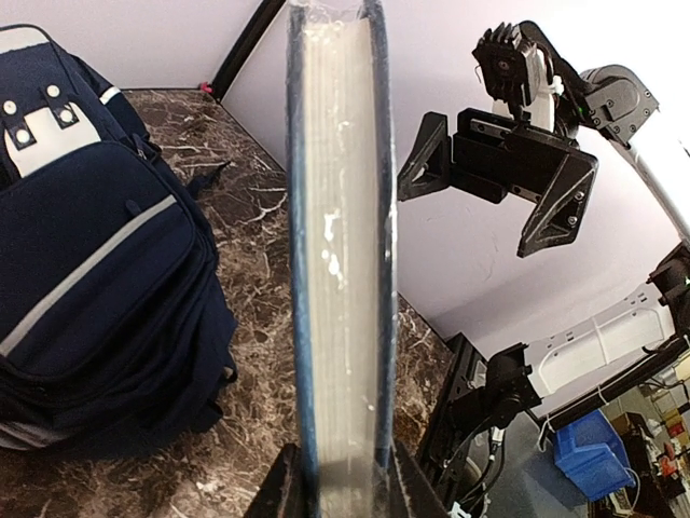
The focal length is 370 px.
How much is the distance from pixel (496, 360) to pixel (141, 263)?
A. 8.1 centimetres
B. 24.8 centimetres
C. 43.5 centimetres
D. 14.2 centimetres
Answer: C
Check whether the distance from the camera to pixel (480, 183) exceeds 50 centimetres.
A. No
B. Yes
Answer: A
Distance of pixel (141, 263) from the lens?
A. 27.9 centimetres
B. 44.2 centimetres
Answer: A
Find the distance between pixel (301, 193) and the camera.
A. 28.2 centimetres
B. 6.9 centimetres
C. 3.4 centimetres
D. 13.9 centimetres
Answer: B
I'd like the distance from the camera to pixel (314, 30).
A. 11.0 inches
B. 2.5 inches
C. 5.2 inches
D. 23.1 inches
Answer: B
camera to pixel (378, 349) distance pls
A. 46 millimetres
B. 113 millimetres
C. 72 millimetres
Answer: C
